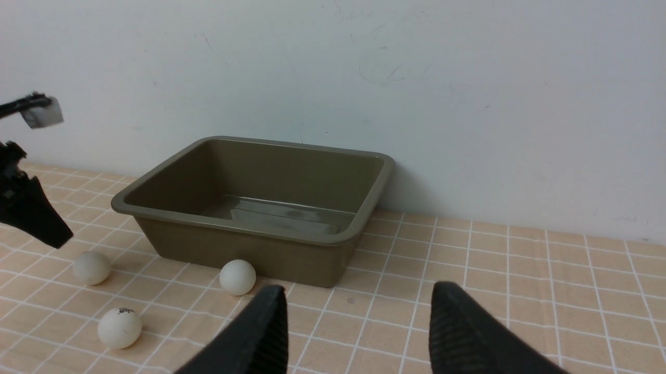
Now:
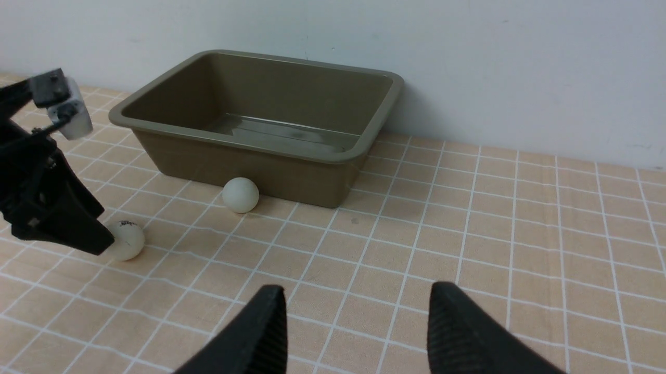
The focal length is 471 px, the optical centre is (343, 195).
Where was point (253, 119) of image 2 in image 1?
[251, 200]
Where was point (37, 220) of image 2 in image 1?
moved
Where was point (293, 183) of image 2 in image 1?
[290, 264]
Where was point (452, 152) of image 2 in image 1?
[445, 228]
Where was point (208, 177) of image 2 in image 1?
[206, 259]
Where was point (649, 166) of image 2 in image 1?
[637, 238]
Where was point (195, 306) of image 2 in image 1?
out of view
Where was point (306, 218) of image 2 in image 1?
[303, 299]
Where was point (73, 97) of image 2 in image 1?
moved
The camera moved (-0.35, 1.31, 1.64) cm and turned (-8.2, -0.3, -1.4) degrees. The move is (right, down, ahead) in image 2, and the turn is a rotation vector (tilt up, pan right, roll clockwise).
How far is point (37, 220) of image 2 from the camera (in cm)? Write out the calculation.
Match in image 1: it moved, so can't triangulate
Estimated depth ≈ 35.9 cm
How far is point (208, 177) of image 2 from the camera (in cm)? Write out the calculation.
Match in image 1: (206, 259)
Lens distortion: small
Without the rotation = (206, 259) rotated by (8.2, 0.3, 1.4) degrees = (209, 188)
Shift in y = 188 − 177 = 11 px
Pixels from centre = 188 − 195 = -7 px
Depth = (focal length × move down − pixels from centre × move ahead) / shift = (471 × 1.31 − (-7) × 1.64) / 11 = (617.01 − (-11.48)) / 11 = 628.49 / 11 = 57.1 cm
